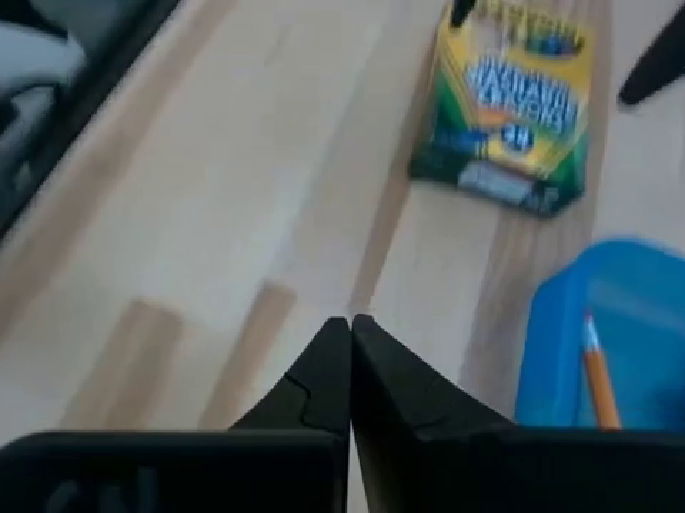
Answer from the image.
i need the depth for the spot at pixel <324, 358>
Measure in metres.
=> 0.080 metres
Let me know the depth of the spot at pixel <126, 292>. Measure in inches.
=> 6.7 inches
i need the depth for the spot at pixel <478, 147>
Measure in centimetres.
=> 19.7 centimetres
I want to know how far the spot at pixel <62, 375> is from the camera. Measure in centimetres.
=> 15.4 centimetres
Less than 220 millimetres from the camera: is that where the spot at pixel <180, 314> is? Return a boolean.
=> true
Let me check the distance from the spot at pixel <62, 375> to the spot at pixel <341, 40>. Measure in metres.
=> 0.204 metres
